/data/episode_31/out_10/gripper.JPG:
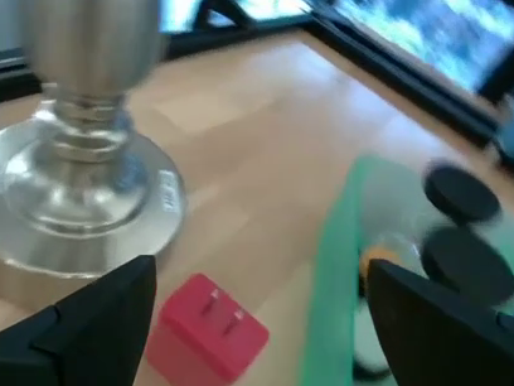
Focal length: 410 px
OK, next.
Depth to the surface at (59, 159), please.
7.6 in
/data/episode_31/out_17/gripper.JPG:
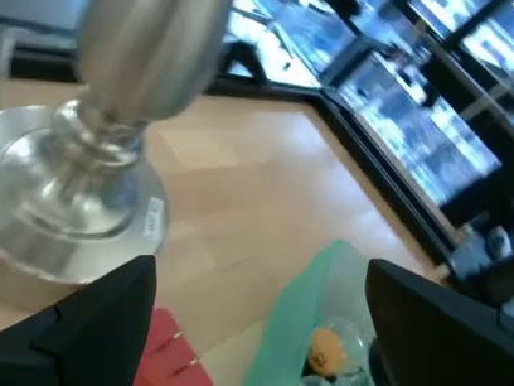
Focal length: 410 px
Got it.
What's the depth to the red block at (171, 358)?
7.0 in
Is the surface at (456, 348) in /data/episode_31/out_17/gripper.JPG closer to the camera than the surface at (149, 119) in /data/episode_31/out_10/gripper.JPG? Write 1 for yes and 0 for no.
1
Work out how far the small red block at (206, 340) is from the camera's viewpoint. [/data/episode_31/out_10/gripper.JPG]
6.7 in
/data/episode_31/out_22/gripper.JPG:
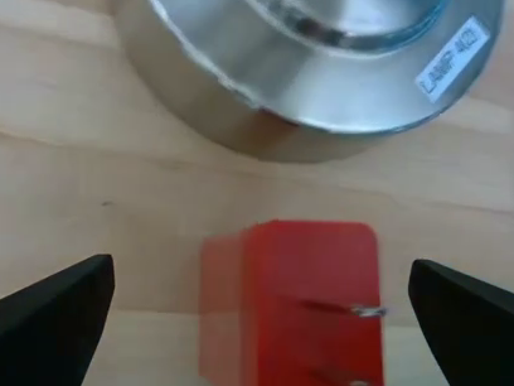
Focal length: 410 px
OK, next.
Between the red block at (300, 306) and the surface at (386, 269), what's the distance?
3.3 in
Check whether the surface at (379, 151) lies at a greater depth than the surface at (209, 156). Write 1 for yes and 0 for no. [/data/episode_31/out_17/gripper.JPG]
1
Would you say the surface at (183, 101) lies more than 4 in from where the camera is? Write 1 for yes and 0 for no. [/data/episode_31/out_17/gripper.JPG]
1
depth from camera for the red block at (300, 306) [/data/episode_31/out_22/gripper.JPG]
3.1 in
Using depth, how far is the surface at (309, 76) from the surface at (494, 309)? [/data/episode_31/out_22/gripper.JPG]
2.8 in
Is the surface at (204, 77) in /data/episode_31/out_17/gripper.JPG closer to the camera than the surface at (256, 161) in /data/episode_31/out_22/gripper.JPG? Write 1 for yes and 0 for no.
0
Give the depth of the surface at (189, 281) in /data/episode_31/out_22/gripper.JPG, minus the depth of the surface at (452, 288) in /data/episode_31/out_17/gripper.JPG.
-16.8 in
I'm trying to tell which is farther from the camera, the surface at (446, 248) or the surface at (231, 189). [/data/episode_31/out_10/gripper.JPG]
the surface at (231, 189)
